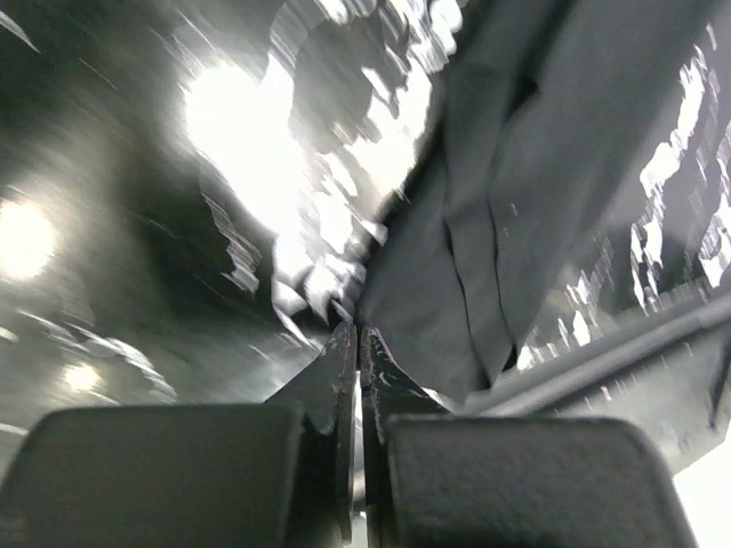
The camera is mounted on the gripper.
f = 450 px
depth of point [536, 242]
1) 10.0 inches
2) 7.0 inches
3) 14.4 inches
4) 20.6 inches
2
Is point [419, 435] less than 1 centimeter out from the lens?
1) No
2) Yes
1
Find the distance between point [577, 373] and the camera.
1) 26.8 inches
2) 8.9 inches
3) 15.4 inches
2
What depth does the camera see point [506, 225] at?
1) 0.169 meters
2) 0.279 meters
1
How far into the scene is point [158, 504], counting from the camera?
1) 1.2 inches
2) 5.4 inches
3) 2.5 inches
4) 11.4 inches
1
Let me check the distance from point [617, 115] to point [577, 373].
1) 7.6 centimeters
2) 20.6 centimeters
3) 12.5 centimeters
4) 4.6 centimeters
3
